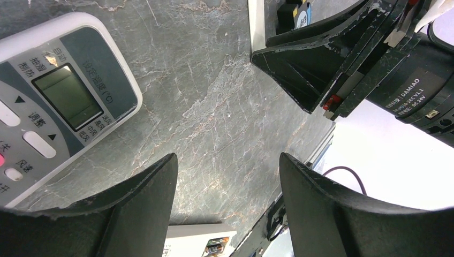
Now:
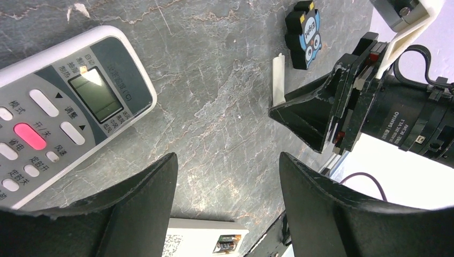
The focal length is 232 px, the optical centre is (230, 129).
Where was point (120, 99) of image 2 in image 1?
[99, 101]
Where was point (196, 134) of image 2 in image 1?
[184, 135]
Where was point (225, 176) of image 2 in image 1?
[213, 177]
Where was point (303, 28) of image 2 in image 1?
[295, 22]
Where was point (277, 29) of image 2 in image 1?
[269, 22]
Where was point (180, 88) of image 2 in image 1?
[167, 86]
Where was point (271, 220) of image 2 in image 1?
[256, 217]
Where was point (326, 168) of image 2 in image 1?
[309, 162]
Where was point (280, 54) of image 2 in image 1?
hidden
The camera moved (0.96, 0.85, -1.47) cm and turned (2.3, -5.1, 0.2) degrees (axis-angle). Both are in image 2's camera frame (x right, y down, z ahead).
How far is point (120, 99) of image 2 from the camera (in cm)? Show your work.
In image 1: (99, 101)
Lens distortion: small
With the camera's turn undone = (99, 101) rotated by (-2.3, 5.1, -0.2) degrees = (125, 112)
Disparity in y = 112 - 99 = 13 px
Pixels from centre = 112 - 129 = -17 px
Depth = (focal length * move down - pixels from centre * move ahead) / disparity = (232 * 0.85 - (-17) * (-1.47)) / 13 = (197.2 - 24.99) / 13 = 172.21 / 13 = 13.2 cm
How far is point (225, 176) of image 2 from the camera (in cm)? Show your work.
In image 1: (213, 177)
Lens distortion: small
With the camera's turn undone = (213, 177) rotated by (-2.3, 5.1, -0.2) degrees = (234, 187)
Disparity in y = 187 - 176 = 11 px
Pixels from centre = 187 - 129 = 58 px
Depth = (focal length * move down - pixels from centre * move ahead) / disparity = (232 * 0.85 - 58 * (-1.47)) / 11 = (197.2 - (-85.26)) / 11 = 282.46 / 11 = 25.7 cm
